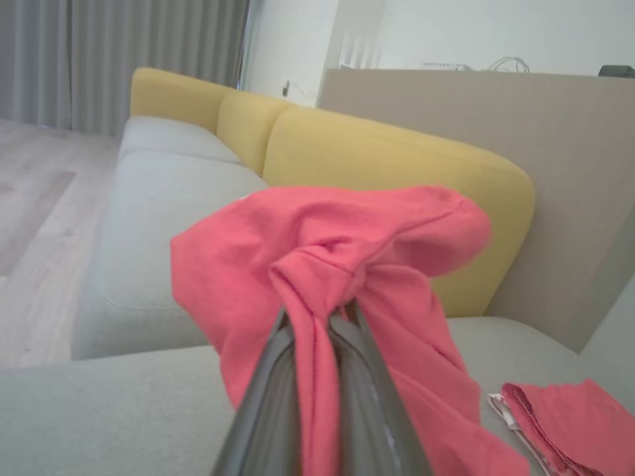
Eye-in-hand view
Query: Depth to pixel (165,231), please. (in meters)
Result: 0.671
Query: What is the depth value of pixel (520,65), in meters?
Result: 1.061
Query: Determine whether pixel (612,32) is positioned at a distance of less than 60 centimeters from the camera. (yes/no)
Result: No
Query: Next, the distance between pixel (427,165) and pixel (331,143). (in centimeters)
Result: 41.5
